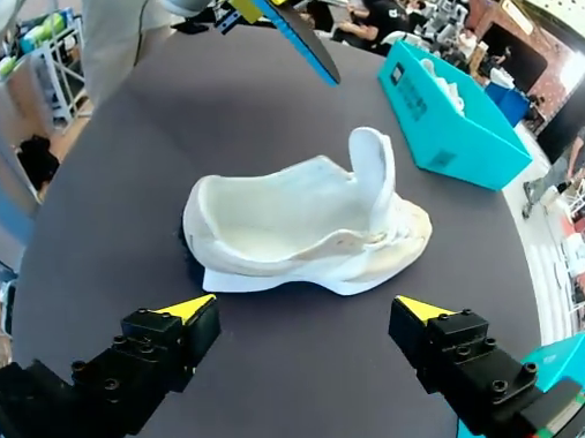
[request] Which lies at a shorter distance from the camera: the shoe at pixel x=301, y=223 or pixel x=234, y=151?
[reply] The shoe at pixel x=301, y=223
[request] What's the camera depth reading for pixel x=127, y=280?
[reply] 22.3cm
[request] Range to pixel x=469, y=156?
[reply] 36.3cm
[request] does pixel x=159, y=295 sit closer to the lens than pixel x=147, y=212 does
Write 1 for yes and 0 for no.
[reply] 1
